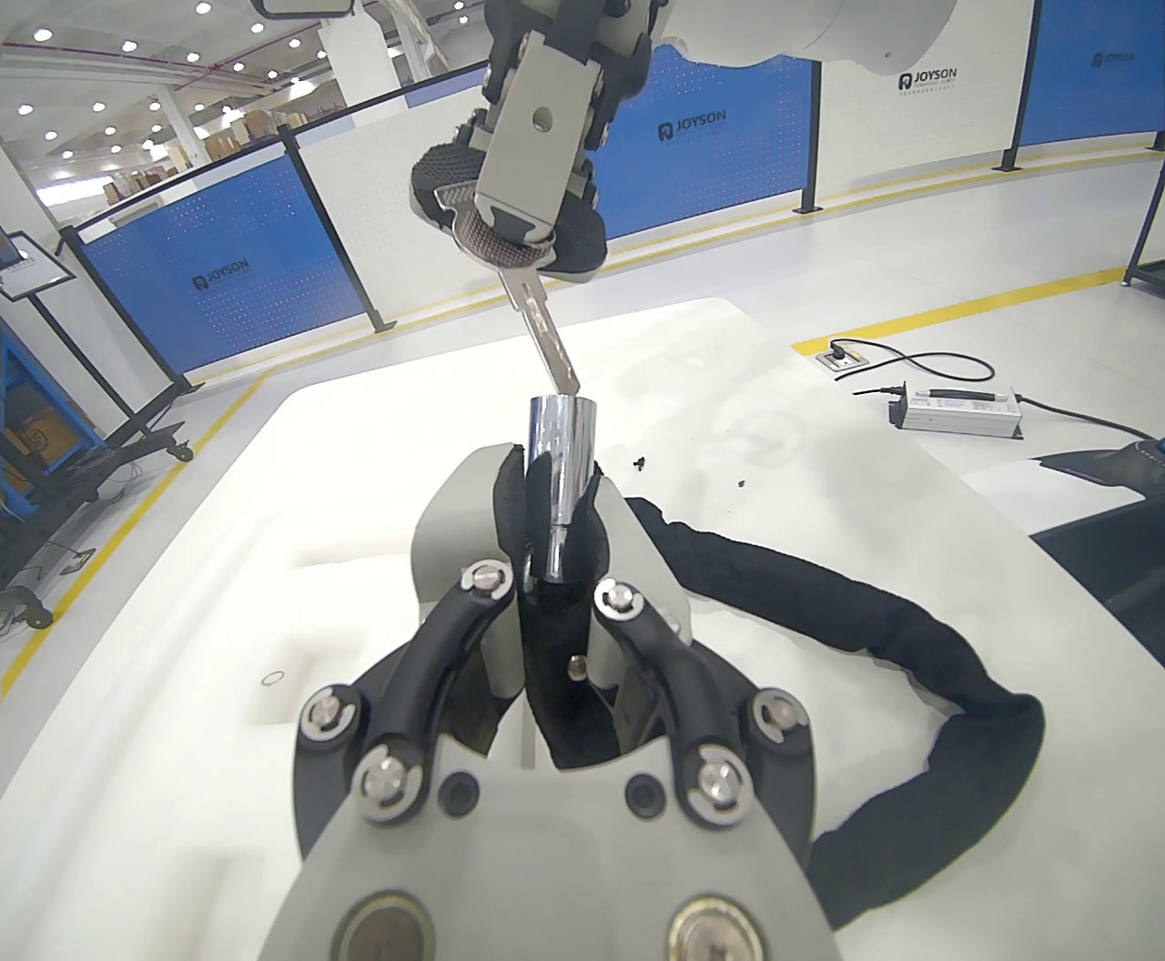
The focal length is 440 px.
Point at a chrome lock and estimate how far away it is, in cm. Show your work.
Position in the image: (557, 455)
Endpoints: (557, 581), (563, 394)
Size in pixels = sqrt((563 - 557)^2 + (581 - 394)^2) = 187 px
True size: about 5.2 cm
Depth = focal length * true size / size in pixels = 440 * 5.2 / 187 = 12.2 cm
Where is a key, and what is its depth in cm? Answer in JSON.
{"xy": [545, 331], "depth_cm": 13.1}
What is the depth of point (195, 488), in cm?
183.8
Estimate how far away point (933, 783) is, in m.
0.141
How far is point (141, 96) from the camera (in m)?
3.125
